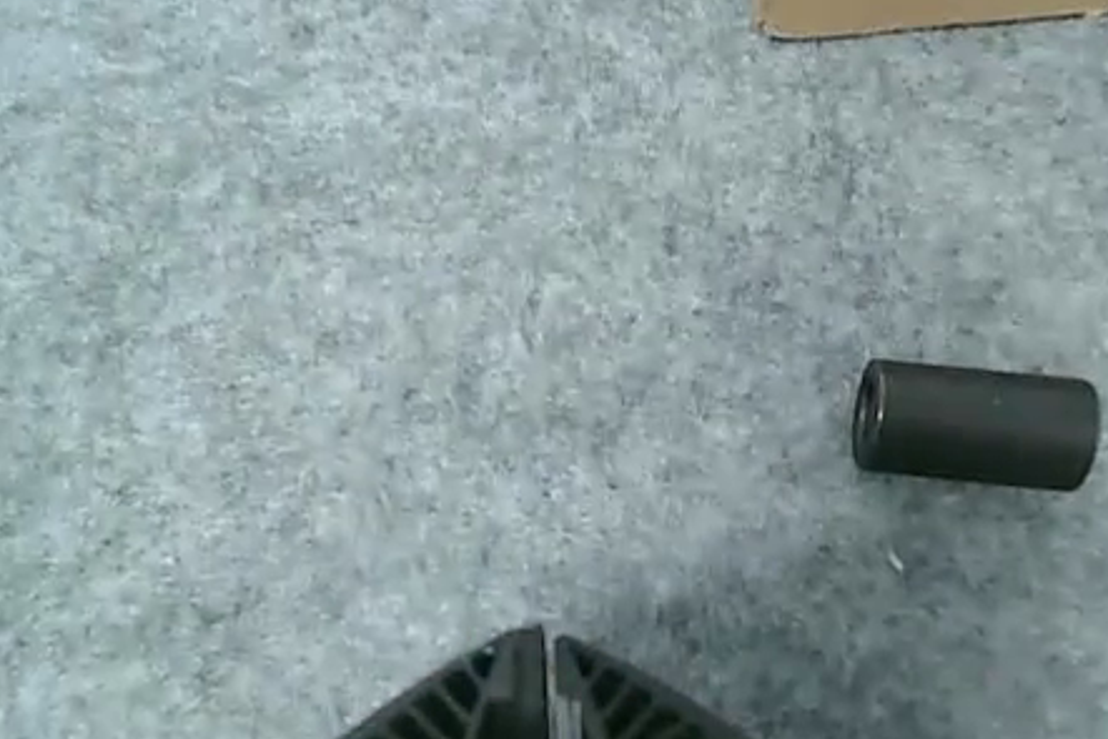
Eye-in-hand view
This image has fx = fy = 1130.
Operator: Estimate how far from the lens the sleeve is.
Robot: 0.172 m
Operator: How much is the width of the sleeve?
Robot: 0.018 m
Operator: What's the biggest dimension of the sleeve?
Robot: 0.036 m
